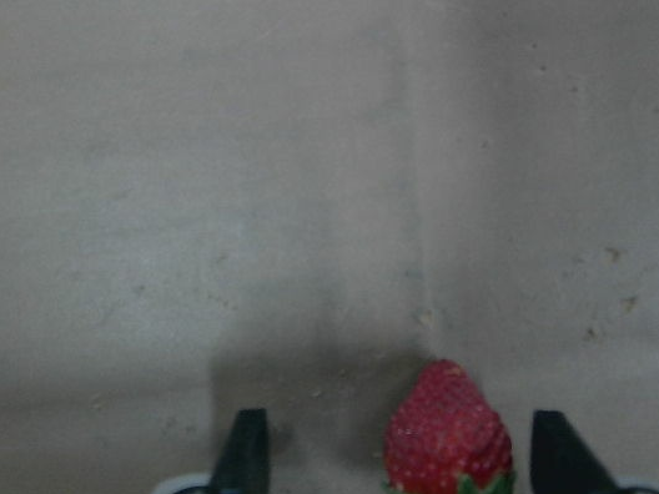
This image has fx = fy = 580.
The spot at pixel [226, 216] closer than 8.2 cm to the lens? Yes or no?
no
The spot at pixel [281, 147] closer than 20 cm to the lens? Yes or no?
yes
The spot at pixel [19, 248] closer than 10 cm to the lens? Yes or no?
no
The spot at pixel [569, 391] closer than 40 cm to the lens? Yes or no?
yes
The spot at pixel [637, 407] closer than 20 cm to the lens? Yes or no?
yes
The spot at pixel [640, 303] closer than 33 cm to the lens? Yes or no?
yes
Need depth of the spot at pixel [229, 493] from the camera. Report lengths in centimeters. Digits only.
11.5
